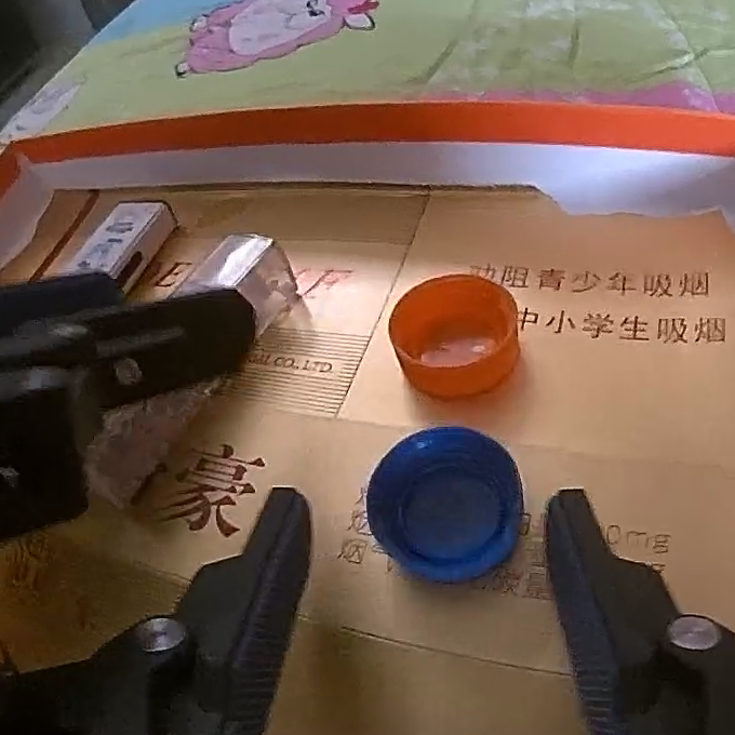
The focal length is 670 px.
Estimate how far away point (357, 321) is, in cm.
17.7
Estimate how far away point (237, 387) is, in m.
0.170
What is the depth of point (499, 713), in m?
0.111
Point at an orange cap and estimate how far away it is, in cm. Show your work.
Position in the image: (454, 326)
Edges: (391, 338), (517, 333)
Size in the image = sqrt((517 - 391)**2 + (338 - 333)**2) = 126 px
True size ~ 3.0 cm
Depth = focal length * true size / size in the image = 670 * 3.0 / 126 = 16.0 cm
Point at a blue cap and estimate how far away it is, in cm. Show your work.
Position in the image: (448, 492)
Edges: (366, 504), (522, 504)
Size in the image = 522 - 366 = 156 px
True size ~ 3.0 cm
Depth = focal length * true size / size in the image = 670 * 3.0 / 156 = 12.9 cm
